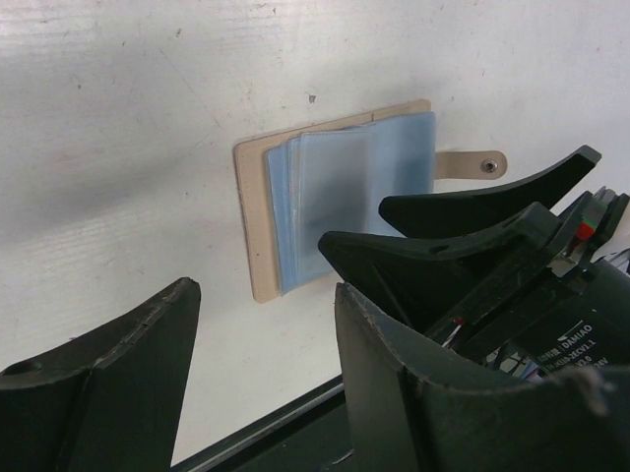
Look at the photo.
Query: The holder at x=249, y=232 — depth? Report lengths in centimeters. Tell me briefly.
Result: From where the picture was taken, the holder at x=249, y=232 is about 25.6 centimetres away.
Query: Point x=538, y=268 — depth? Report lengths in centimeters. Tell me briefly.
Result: From where the picture was taken, point x=538, y=268 is about 16.2 centimetres away.
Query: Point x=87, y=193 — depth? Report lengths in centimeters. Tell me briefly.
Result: From where the picture was taken, point x=87, y=193 is about 19.2 centimetres away.
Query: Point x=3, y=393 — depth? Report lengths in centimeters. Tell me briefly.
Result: From where the picture was taken, point x=3, y=393 is about 4.4 centimetres away.
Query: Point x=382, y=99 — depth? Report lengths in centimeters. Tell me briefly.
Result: From where the picture was taken, point x=382, y=99 is about 28.9 centimetres away.
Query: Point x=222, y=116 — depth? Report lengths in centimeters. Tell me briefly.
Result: From where the picture was taken, point x=222, y=116 is about 22.3 centimetres away.
